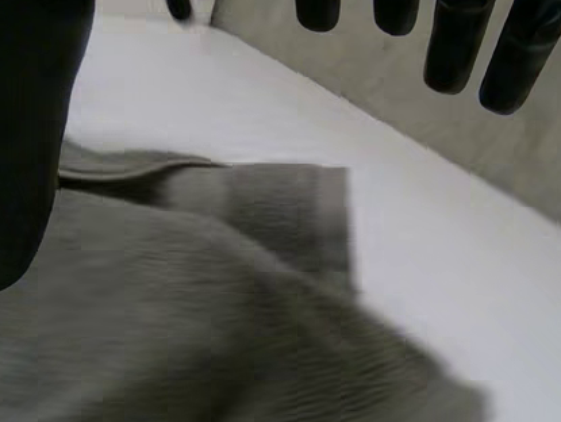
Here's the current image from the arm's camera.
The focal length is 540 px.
From where the camera stands, is pixel (241, 3) or pixel (552, 325) closer?
pixel (552, 325)

What distance separates pixel (423, 241) from the camera? Report lengths in cm. No need to be exact. Just the number.
51

Pixel (423, 241) to pixel (145, 84), how far? Report lengths in cm. No need to be exact. Just the number.
36

What's the range from the camera to pixel (358, 156)? Report lengths in cm. No need to be exact. Just the number.
65

